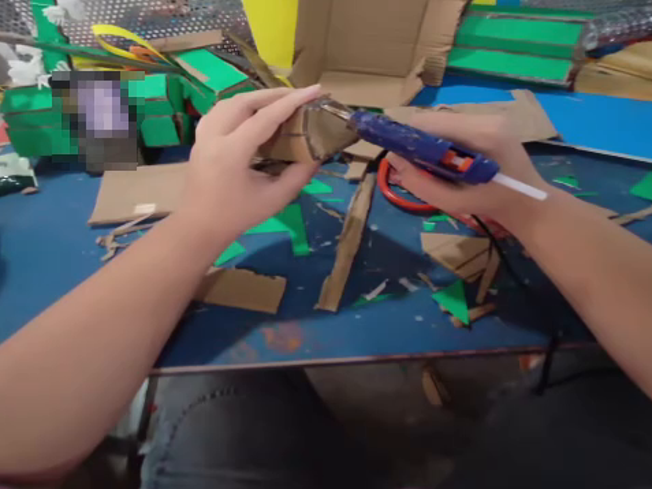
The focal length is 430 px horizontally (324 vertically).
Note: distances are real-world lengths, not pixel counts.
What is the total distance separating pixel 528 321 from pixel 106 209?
0.425m

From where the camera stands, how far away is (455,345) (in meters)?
0.382

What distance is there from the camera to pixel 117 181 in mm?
488

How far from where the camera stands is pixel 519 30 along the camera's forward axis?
0.511 m

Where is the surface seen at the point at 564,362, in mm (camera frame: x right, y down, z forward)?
(271, 168, 591)

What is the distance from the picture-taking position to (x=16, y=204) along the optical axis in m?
0.488

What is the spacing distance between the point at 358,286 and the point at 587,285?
6.61 inches

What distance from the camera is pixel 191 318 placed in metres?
0.388

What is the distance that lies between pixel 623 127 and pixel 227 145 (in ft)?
1.623

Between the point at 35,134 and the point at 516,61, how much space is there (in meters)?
0.636

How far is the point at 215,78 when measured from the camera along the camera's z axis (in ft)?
1.586

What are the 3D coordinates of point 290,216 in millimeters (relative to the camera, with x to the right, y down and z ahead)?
(-39, -41, 458)

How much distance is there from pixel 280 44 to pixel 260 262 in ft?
1.418

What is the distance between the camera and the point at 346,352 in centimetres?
37.4

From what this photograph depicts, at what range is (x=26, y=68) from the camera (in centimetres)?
44.3

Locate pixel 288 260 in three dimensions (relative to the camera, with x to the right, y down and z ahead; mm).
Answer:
(-37, 17, 423)

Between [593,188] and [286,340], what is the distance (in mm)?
373

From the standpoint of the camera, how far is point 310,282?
0.406 meters
